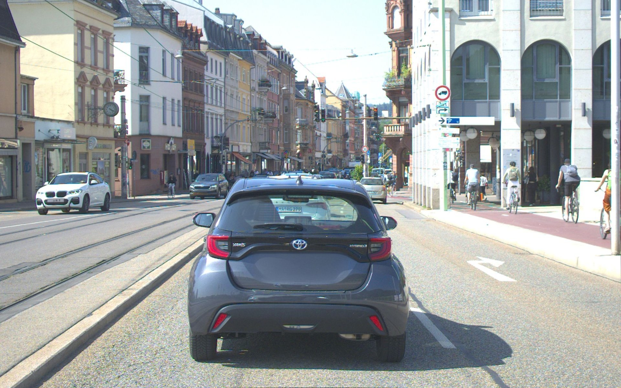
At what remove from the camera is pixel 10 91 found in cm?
5554

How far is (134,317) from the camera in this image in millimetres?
11340

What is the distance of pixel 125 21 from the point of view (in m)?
74.5

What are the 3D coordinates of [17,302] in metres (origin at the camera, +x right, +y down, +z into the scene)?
(-3.28, 1.26, 12.49)

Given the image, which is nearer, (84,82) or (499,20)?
(499,20)

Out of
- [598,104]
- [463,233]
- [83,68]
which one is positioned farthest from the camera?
[83,68]

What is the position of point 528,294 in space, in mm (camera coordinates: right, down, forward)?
(2853, 1346, 14379)

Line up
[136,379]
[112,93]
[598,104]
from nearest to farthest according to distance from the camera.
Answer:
1. [136,379]
2. [598,104]
3. [112,93]

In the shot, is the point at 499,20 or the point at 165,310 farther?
the point at 499,20

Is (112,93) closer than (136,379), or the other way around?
(136,379)

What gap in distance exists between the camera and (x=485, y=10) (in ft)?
148

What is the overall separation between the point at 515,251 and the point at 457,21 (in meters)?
24.1

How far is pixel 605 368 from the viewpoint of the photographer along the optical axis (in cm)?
884

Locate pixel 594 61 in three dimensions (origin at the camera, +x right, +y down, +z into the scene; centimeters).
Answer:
(1151, -513, 4453)

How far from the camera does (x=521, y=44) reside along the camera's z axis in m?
44.7

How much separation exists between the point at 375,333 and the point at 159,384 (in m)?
1.64

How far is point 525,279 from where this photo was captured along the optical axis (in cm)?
1651

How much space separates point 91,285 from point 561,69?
34.1 meters

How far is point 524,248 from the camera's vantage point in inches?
906

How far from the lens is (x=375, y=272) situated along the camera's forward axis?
8354 mm

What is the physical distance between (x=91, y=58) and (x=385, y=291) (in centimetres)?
6215

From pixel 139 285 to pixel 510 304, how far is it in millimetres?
4588

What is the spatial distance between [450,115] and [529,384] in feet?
110
